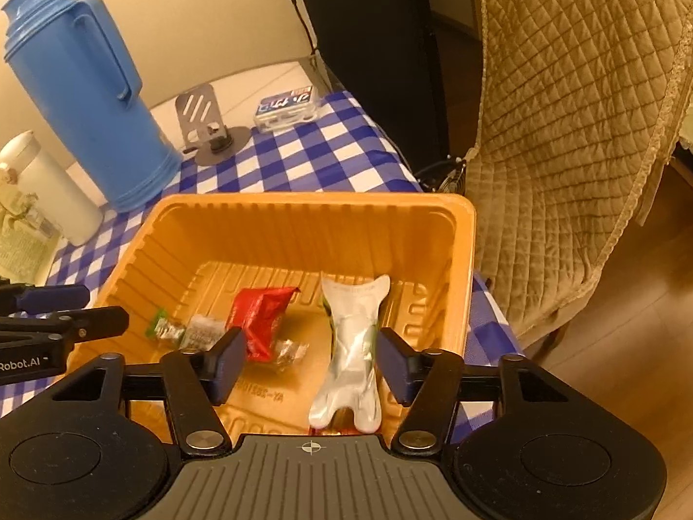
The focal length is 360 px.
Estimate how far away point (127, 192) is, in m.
0.447
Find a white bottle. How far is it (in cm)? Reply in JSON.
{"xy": [62, 202], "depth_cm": 41.1}
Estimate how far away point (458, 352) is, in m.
0.156
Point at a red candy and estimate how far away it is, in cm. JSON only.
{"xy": [258, 310], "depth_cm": 24.1}
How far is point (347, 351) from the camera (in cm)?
21.9
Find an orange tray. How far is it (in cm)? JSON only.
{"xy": [199, 248], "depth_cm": 33.6}
